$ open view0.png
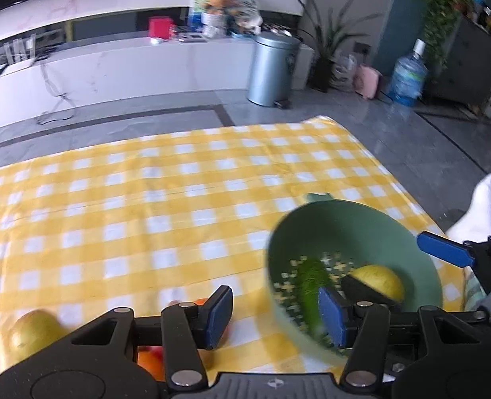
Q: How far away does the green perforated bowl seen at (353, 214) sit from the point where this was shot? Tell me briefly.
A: 33.4 cm from the camera.
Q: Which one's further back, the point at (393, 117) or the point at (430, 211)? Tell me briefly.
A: Probably the point at (393, 117).
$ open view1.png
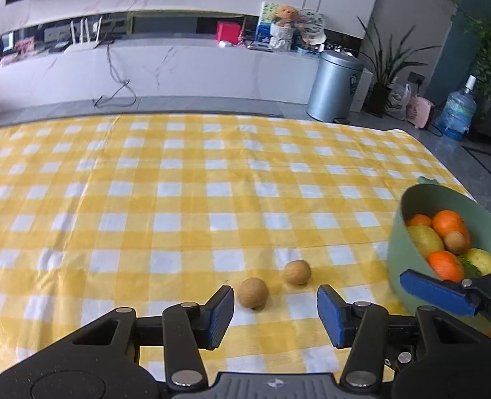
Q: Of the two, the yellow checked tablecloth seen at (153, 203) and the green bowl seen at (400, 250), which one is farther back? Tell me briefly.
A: The yellow checked tablecloth sits farther back.
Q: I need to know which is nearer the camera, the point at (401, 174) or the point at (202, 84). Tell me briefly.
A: It looks like the point at (401, 174) is nearer.
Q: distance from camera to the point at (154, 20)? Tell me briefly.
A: Roughly 149.7 cm from the viewpoint.
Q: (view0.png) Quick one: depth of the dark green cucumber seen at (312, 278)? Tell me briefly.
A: About 30.0 cm.
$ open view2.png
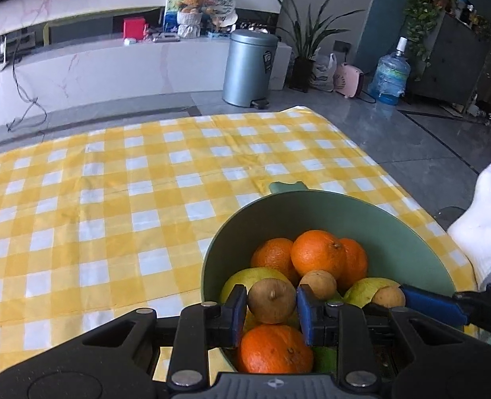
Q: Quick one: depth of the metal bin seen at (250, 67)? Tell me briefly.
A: Looks like 139.2 cm.
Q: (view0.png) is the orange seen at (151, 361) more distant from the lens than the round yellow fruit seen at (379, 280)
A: No.
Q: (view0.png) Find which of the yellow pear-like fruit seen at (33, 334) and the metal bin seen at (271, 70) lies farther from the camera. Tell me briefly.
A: The metal bin sits farther back.
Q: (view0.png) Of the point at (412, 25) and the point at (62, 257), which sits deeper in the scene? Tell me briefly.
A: The point at (412, 25) is further.
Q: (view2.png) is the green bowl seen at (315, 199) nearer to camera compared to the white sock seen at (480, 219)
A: Yes.
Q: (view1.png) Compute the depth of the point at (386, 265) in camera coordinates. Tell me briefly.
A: About 28.6 cm.
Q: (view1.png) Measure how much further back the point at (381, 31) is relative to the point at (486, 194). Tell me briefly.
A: The gap is 32.7 cm.
